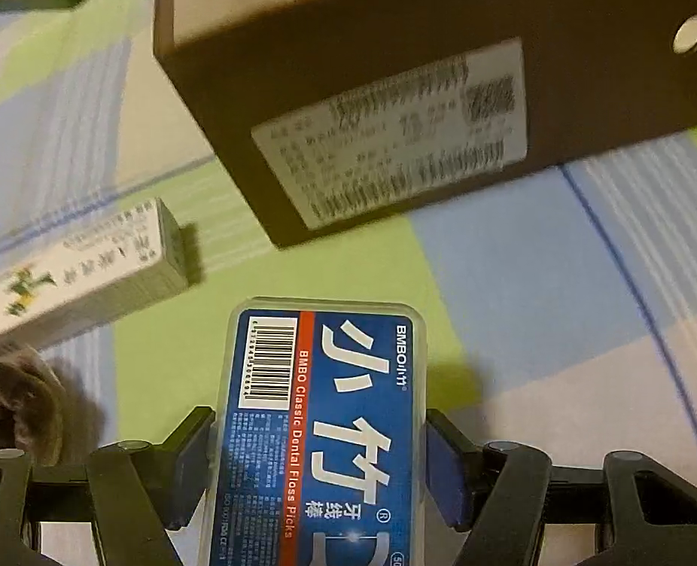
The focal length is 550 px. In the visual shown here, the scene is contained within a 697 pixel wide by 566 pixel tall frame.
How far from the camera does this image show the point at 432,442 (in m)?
0.122

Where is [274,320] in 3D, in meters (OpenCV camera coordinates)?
(-0.018, 0.009, 0.140)

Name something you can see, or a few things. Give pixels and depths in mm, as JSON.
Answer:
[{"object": "blue label", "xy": [326, 434], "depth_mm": 125}]

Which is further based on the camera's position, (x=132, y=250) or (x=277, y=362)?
(x=132, y=250)

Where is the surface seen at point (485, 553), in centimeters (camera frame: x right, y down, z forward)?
(1.8, 3.4, 6.5)

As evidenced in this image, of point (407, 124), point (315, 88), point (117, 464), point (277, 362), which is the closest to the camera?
point (117, 464)

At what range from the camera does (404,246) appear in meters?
0.244

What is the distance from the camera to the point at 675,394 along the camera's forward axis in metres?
0.185

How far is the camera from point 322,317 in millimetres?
140

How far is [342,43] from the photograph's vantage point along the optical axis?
0.169 m

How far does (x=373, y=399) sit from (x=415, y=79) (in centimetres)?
11.5

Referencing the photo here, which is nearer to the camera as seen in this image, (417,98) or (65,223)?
(417,98)

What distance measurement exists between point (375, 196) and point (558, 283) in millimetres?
84

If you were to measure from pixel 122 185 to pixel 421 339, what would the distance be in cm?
23.6

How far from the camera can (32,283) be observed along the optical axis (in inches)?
9.84

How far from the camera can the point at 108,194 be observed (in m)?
0.305

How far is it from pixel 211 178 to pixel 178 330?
89 mm

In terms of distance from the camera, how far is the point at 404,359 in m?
0.135
